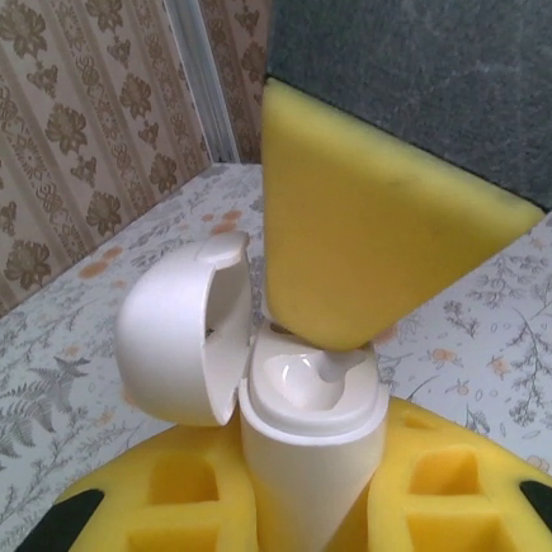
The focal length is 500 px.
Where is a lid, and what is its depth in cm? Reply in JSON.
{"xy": [185, 316], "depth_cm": 6.0}
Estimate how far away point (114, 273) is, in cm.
64.5
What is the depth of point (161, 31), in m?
0.83
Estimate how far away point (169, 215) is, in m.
0.77
